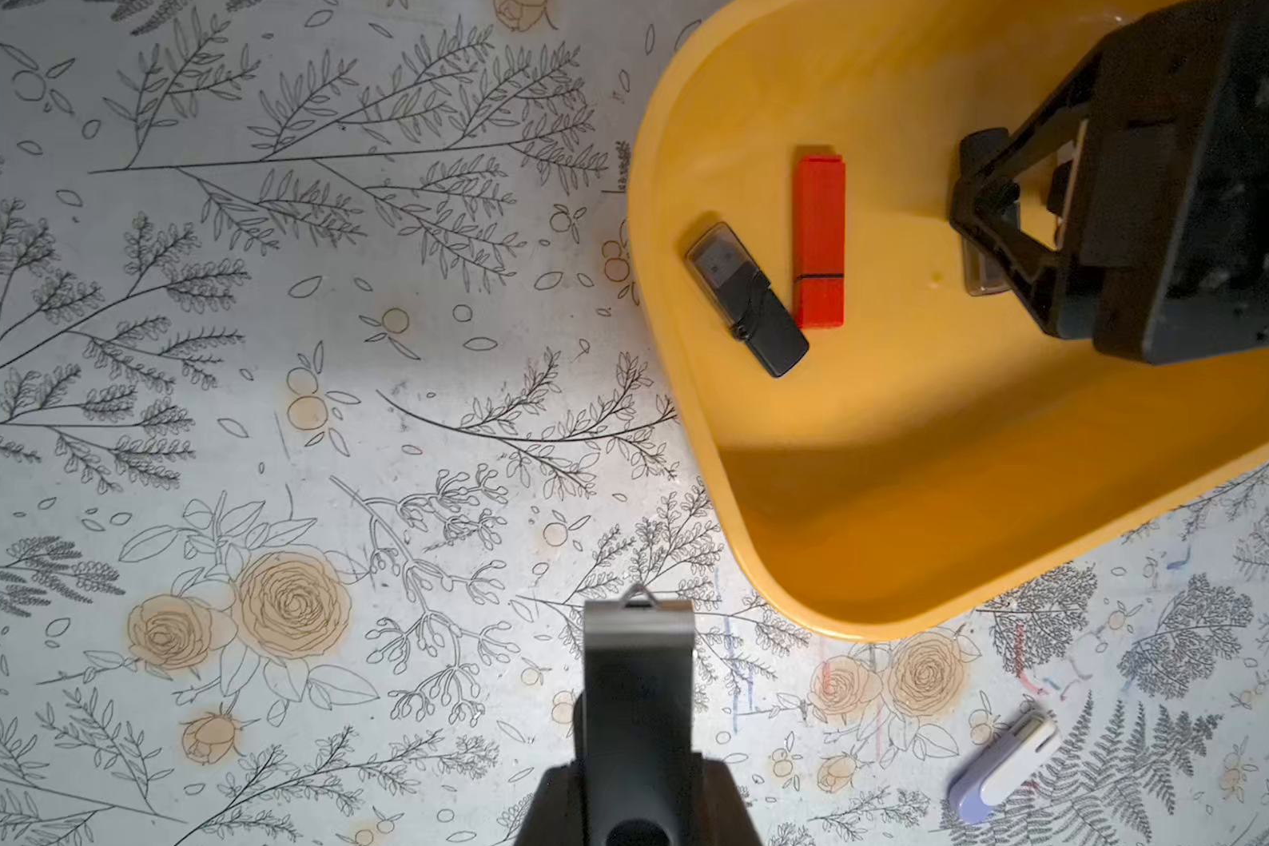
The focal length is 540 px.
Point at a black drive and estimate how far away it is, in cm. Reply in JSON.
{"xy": [746, 299], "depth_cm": 19.1}
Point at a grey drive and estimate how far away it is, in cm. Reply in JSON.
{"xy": [635, 703], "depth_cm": 7.8}
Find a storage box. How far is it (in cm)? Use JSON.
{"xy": [929, 480], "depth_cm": 21.9}
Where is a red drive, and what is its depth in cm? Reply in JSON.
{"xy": [820, 243], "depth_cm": 19.3}
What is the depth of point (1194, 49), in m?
0.11
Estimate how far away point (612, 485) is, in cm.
20.6
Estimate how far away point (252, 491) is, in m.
0.19
